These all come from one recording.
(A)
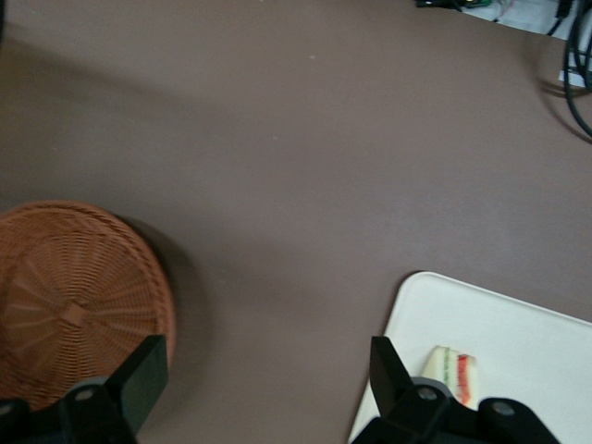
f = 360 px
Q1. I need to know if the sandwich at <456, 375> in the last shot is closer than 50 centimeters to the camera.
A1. yes

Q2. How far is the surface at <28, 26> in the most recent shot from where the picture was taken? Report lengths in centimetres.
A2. 48.2 centimeters

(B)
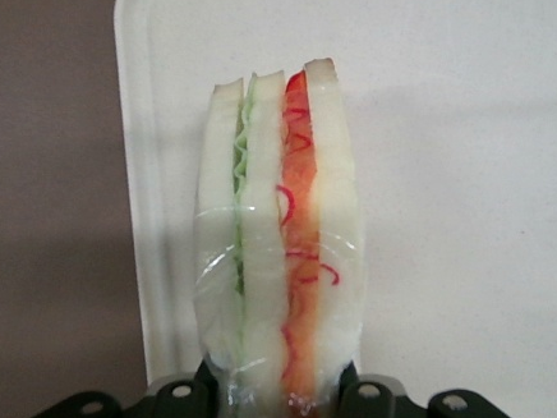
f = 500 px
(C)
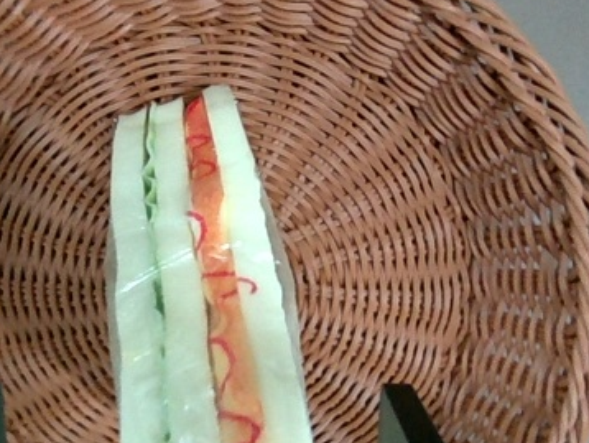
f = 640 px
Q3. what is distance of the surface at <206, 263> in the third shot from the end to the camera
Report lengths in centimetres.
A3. 46.5 centimeters

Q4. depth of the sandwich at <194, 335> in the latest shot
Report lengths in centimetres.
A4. 18.2 centimeters

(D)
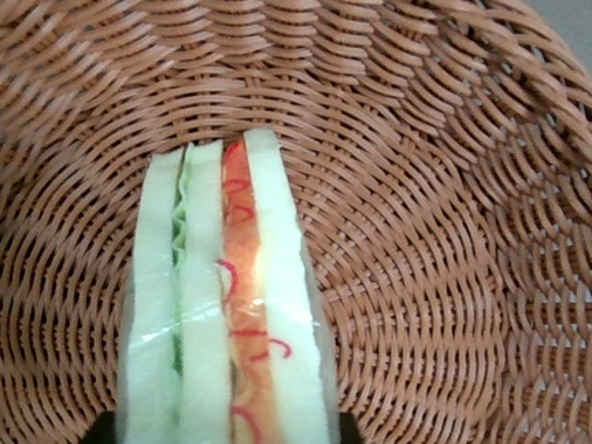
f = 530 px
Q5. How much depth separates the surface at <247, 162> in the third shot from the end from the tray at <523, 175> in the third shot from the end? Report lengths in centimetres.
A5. 8.2 centimeters

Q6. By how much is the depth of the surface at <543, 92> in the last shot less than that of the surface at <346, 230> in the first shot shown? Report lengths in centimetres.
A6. 27.9 centimeters

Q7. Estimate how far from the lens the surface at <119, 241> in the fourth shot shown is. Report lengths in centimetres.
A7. 20.6 centimeters

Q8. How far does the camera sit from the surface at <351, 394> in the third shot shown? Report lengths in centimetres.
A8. 27.8 centimeters

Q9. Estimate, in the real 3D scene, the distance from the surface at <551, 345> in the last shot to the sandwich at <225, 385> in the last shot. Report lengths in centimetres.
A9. 13.7 centimeters

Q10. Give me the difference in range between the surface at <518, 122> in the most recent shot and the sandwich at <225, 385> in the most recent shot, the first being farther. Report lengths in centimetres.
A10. 6.1 centimeters

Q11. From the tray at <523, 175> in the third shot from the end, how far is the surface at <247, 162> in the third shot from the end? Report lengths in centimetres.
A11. 14.5 centimeters

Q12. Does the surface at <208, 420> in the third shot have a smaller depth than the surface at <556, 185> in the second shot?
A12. yes

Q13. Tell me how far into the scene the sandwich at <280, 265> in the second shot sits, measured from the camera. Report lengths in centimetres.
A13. 12.6 centimeters

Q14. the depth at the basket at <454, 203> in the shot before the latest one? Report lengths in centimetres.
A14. 27.4 centimeters

